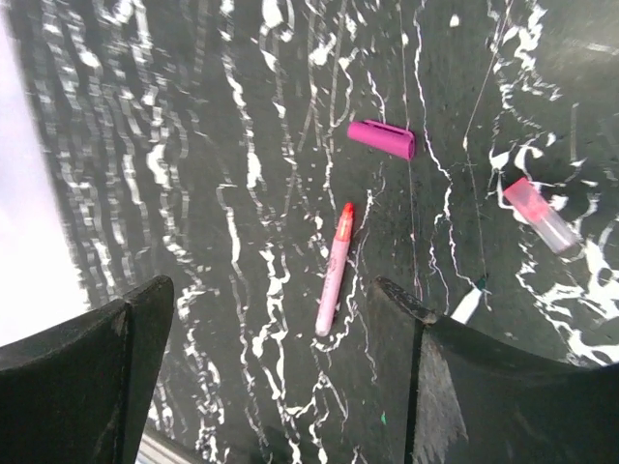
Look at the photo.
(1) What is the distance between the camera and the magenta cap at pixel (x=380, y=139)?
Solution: Roughly 10 in.
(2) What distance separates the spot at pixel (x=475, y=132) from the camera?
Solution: Roughly 9 in.
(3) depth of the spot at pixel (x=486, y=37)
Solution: Close to 8 in.
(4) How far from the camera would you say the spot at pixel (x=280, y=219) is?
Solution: The camera is 13 in from the spot at pixel (x=280, y=219).
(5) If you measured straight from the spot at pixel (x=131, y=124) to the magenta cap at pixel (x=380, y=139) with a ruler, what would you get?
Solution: My estimate is 11 in.
